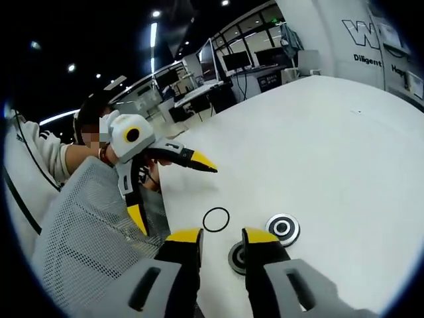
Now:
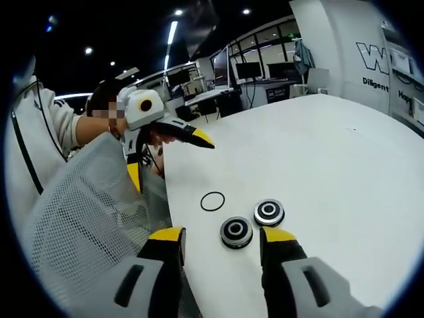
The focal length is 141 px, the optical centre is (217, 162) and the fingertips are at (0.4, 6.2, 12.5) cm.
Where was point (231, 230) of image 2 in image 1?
[240, 258]
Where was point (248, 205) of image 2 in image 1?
[255, 220]
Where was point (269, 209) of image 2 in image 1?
[282, 227]
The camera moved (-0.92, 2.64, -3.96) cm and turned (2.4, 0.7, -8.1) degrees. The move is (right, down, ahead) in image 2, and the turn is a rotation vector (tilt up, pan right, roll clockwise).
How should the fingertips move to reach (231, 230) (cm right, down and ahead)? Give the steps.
In image 1: (240, 258)
Lens distortion: too large to triangulate
Depth by eye: about 16.4 cm
Right of the camera: about 1.7 cm
Down from the camera: about 8.7 cm
From the fingertips = (right, down, depth) - fingertips = (1.7, 8.7, 16.4) - (0.4, 6.2, 12.5) = (1.3, 2.5, 3.9) cm
Between the fingers? no
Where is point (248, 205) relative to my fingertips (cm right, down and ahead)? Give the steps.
In image 1: (255, 220)
Lens distortion: too large to triangulate
Depth by eye: about 21.4 cm
Right of the camera: about 4.8 cm
Down from the camera: about 6.8 cm
From the fingertips = (right, down, depth) - fingertips = (4.8, 6.8, 21.4) - (0.4, 6.2, 12.5) = (4.4, 0.6, 8.9) cm
Between the fingers? no
